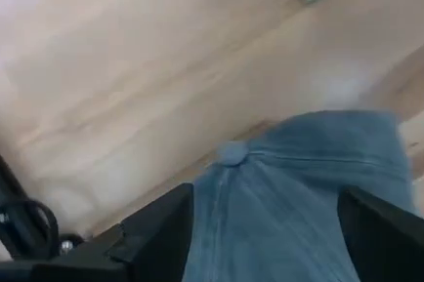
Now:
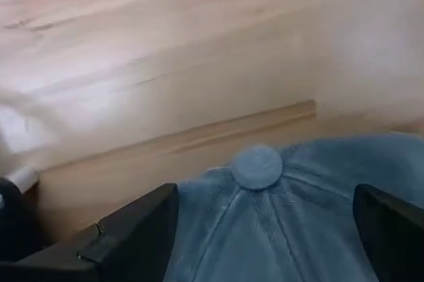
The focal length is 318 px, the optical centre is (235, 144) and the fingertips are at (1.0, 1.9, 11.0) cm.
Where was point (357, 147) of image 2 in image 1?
[294, 126]
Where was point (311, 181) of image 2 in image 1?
[268, 152]
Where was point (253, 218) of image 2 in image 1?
[240, 183]
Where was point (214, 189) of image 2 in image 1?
[211, 175]
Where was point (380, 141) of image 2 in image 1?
[308, 118]
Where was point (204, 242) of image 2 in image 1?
[214, 212]
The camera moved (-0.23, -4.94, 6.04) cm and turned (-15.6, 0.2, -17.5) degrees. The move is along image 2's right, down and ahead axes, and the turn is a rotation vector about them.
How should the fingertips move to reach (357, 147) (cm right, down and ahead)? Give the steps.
Same point in image 1: (294, 126)
Lens distortion: small
Without the rotation = (294, 126) rotated by (15.6, -0.2, 17.5) degrees = (312, 57)
Shift in y = 57 - 147 = -90 px
Pixels from centre = 57 - 144 = -87 px
Depth = (focal length · move down - pixels from centre · move ahead) / shift = (318 · (-4.94) - (-87) · 6.04) / (-90) = (-1570.92 - (-525.48)) / (-90) = -1045.44 / (-90) = 11.6 cm
Right of the camera = (x - centre x) · depth / focal length = (357 - 235) · 11.6 / 318 = 4.5 cm
Down from the camera = (y - centre y) · depth / focal length = (147 - 144) · 11.6 / 318 = 0.1 cm
From the fingertips = (right, down, depth) - fingertips = (4.5, 0.1, 11.6) - (1.0, 1.9, 11.0) = (3.5, -1.8, 0.6) cm
Is that point where the fingertips would close? maybe
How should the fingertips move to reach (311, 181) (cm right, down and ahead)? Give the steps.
Same point in image 1: (268, 152)
Lens distortion: small
Without the rotation = (268, 152) rotated by (15.6, -0.2, 17.5) degrees = (277, 75)
Shift in y = 75 - 181 = -106 px
Pixels from centre = 75 - 144 = -69 px
Depth = (focal length · move down - pixels from centre · move ahead) / shift = (318 · (-4.94) - (-69) · 6.04) / (-106) = (-1570.92 - (-416.76)) / (-106) = -1154.16 / (-106) = 10.9 cm
Right of the camera = (x - centre x) · depth / focal length = (311 - 235) · 10.9 / 318 = 2.6 cm
Down from the camera = (y - centre y) · depth / focal length = (181 - 144) · 10.9 / 318 = 1.3 cm
From the fingertips = (right, down, depth) - fingertips = (2.6, 1.3, 10.9) - (1.0, 1.9, 11.0) = (1.6, -0.6, -0.1) cm
Is that point where the fingertips would close? yes
